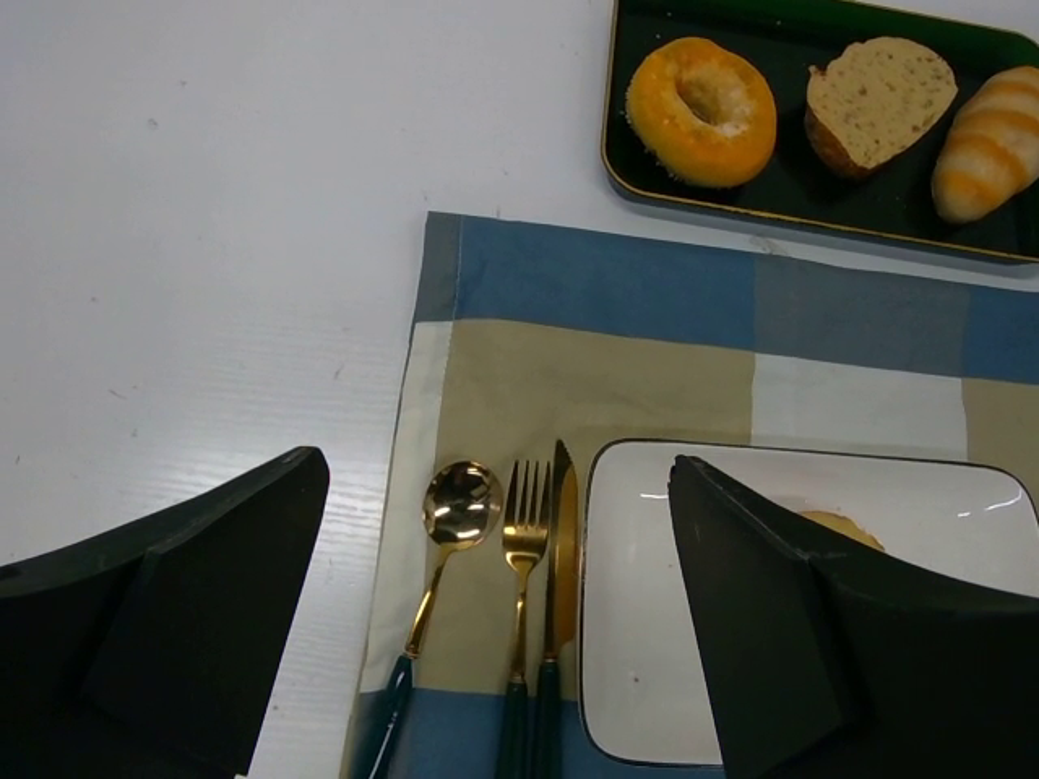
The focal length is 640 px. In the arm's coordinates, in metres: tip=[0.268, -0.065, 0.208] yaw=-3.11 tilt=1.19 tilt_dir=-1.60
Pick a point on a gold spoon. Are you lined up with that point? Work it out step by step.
Gold spoon: pixel (463, 495)
Going straight down, the gripper lands at: (460, 535)
Offset right in the image ≈ 0.001 m
Offset up in the image ≈ 0.020 m
Image right, in the arm's axes = (cos(yaw), sin(yaw)) = (cos(-3.11), sin(-3.11)) = (-1.000, -0.032)
Image up, in the arm's axes = (-sin(yaw), cos(yaw)) = (0.032, -1.000)
Move = offset right · image right + offset up · image up = 0.001 · (-1.000, -0.032) + 0.020 · (0.032, -1.000) = (0.000, -0.020) m
Goal = tip + move = (0.268, -0.065) + (0.000, -0.020) = (0.268, -0.085) m
Length of the move = √(0.000² + (-0.020)²) = 0.02000 m
Lined up (within 0.02 m)? 0.02000 ≥ 0.02, so no
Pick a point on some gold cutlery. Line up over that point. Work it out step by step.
Gold cutlery: pixel (528, 503)
Going straight down, the gripper lands at: (460, 535)
Offset right in the image ≈ 0.036 m
Offset up in the image ≈ 0.017 m
Image right, in the arm's axes = (cos(yaw), sin(yaw)) = (cos(-3.11), sin(-3.11)) = (-1.000, -0.032)
Image up, in the arm's axes = (-sin(yaw), cos(yaw)) = (0.032, -1.000)
Move = offset right · image right + offset up · image up = 0.036 · (-1.000, -0.032) + 0.017 · (0.032, -1.000) = (-0.035, -0.018) m
Goal = tip + move = (0.268, -0.065) + (-0.035, -0.018) = (0.233, -0.083) m
Length of the move = √((-0.035)² + (-0.018)²) = 0.039 m
Lined up before the move (within 0.02 m)? 0.039 ≥ 0.02, so no
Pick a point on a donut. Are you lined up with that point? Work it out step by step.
Donut: pixel (698, 104)
Going straight down, the gripper lands at: (460, 535)
Offset right in the image ≈ 0.137 m
Offset up in the image ≈ 0.262 m
Image right, in the arm's axes = (cos(yaw), sin(yaw)) = (cos(-3.11), sin(-3.11)) = (-1.000, -0.032)
Image up, in the arm's axes = (-sin(yaw), cos(yaw)) = (0.032, -1.000)
Move = offset right · image right + offset up · image up = 0.137 · (-1.000, -0.032) + 0.262 · (0.032, -1.000) = (-0.129, -0.266) m
Goal = tip + move = (0.268, -0.065) + (-0.129, -0.266) = (0.139, -0.331) m
Length of the move = √((-0.129)² + (-0.266)²) = 0.296 m
Lined up (within 0.02 m)? 0.296 ≥ 0.02, so no
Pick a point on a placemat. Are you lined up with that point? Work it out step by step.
Placemat: pixel (593, 340)
Going straight down, the gripper lands at: (460, 535)
Offset right in the image ≈ 0.070 m
Offset up in the image ≈ 0.109 m
Image right, in the arm's axes = (cos(yaw), sin(yaw)) = (cos(-3.11), sin(-3.11)) = (-1.000, -0.032)
Image up, in the arm's axes = (-sin(yaw), cos(yaw)) = (0.032, -1.000)
Move = offset right · image right + offset up · image up = 0.070 · (-1.000, -0.032) + 0.109 · (0.032, -1.000) = (-0.067, -0.111) m
Goal = tip + move = (0.268, -0.065) + (-0.067, -0.111) = (0.201, -0.176) m
Length of the move = √((-0.067)² + (-0.111)²) = 0.130 m
Lined up (within 0.02 m)? 0.130 ≥ 0.02, so no
